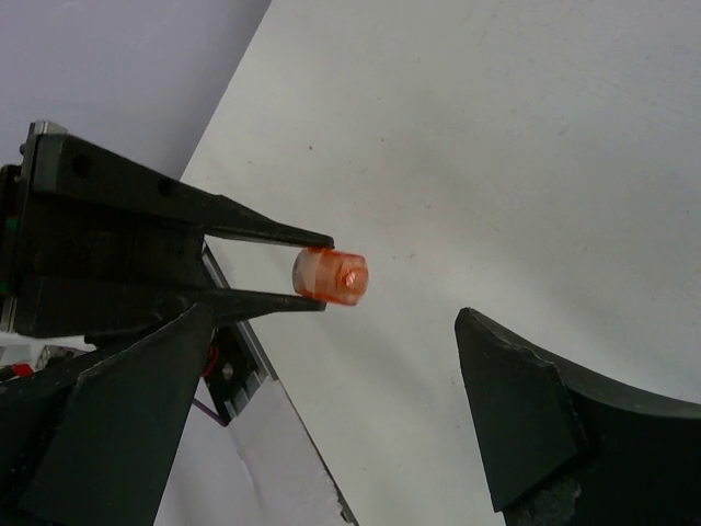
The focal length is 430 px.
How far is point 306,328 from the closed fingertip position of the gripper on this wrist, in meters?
0.31

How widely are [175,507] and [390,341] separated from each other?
0.42m

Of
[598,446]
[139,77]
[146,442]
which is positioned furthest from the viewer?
[139,77]

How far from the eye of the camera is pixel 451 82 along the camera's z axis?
381 millimetres

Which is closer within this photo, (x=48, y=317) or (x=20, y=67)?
(x=48, y=317)

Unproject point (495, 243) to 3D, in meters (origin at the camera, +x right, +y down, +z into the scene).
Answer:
(0.112, -0.020, 0.331)

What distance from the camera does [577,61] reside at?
0.31 metres

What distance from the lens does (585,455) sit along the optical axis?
0.07 metres

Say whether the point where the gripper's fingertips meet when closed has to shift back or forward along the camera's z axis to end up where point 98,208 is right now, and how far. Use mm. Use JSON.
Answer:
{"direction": "forward", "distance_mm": 25}

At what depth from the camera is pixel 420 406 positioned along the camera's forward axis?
13.86 inches

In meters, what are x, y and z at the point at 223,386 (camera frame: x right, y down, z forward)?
(-0.157, 0.144, 0.530)

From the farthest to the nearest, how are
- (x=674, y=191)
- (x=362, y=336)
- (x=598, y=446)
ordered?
(x=362, y=336), (x=674, y=191), (x=598, y=446)

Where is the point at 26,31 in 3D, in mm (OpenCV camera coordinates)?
(-401, -295, 527)

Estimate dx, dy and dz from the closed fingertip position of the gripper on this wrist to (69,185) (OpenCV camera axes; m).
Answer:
(-0.094, -0.046, 0.002)

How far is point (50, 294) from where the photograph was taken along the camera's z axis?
149mm

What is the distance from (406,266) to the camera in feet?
1.25

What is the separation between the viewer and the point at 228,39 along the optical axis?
65.2 centimetres

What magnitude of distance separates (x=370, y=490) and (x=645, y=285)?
0.27 m

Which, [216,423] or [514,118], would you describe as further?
[216,423]

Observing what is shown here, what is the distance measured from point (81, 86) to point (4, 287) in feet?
1.88

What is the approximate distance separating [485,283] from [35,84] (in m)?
0.63

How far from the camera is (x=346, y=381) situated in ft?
1.34

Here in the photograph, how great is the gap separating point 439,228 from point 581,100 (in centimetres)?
13.9

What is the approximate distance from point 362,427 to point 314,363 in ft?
0.28

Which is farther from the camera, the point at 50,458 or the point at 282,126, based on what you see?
the point at 282,126

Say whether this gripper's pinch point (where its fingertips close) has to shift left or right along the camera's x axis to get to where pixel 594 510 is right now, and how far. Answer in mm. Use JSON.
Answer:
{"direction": "right", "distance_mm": 47}

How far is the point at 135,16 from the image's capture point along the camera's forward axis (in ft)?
1.88
